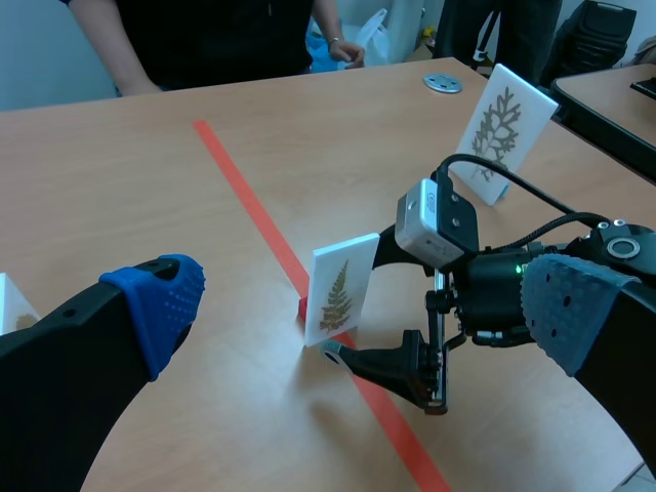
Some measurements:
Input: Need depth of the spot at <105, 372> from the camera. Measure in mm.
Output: 78
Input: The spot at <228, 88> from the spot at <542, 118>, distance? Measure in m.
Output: 0.447
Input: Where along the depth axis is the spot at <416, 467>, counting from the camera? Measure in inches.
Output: 11.7
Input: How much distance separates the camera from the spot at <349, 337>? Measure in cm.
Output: 36.3
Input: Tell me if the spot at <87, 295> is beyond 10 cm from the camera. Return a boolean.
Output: False
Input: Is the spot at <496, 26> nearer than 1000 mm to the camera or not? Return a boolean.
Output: False
